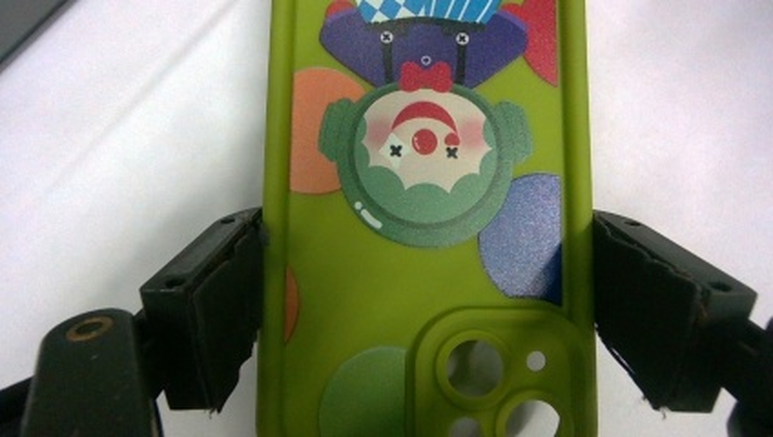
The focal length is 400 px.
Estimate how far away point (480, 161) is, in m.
0.085
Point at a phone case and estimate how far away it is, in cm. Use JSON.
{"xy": [427, 337], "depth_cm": 8.1}
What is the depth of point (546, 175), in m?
0.085
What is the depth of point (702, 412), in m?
0.061
